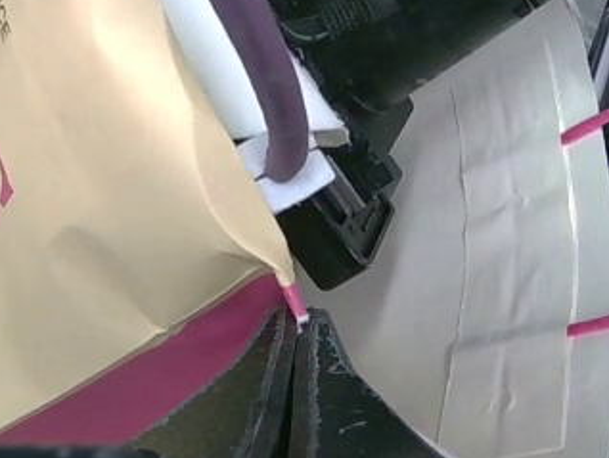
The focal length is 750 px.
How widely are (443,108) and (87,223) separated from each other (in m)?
0.159

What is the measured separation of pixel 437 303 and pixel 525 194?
1.86 inches

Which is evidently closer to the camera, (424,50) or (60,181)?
(60,181)

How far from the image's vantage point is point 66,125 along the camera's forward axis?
0.145m

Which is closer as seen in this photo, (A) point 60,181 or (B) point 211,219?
(B) point 211,219

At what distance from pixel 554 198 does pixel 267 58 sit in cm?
15.8

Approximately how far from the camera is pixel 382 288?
0.262 metres

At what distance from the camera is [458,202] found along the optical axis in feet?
0.848

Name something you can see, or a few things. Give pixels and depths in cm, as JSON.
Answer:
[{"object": "kraft paper bag", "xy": [52, 250], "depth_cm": 15.5}]

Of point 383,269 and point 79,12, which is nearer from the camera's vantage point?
point 79,12

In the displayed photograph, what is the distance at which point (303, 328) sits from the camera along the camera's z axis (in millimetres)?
131

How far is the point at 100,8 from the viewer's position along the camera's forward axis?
13.5 cm

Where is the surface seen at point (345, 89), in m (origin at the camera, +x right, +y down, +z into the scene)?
(0.012, -0.040, 0.216)

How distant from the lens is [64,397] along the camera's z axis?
16.5cm

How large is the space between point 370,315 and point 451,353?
31 mm

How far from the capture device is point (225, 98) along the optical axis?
14.6 centimetres

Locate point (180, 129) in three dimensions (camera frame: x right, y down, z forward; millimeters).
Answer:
(-21, -17, 131)

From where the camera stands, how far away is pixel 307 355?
0.380ft
